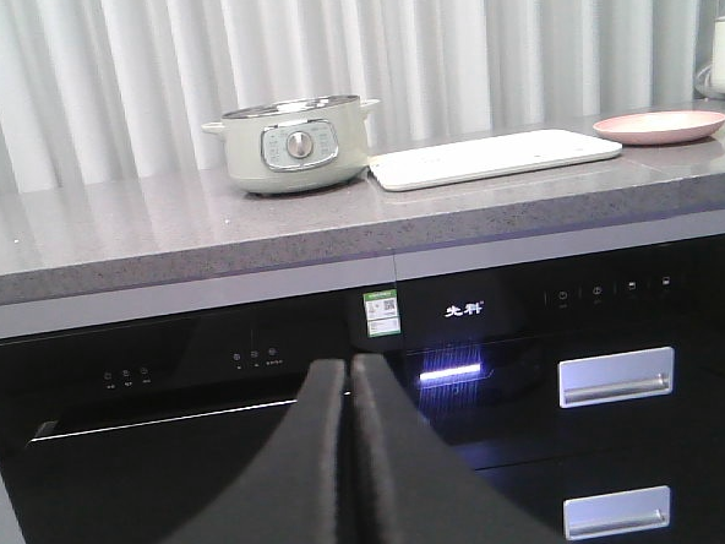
[INFO] depth of pixel x=600, y=267: 82 centimeters.
[INFO] pixel x=97, y=357 / pixel x=127, y=286 distance: 11 centimeters.
[INFO] estimated depth of pixel x=10, y=7: 126 centimeters.
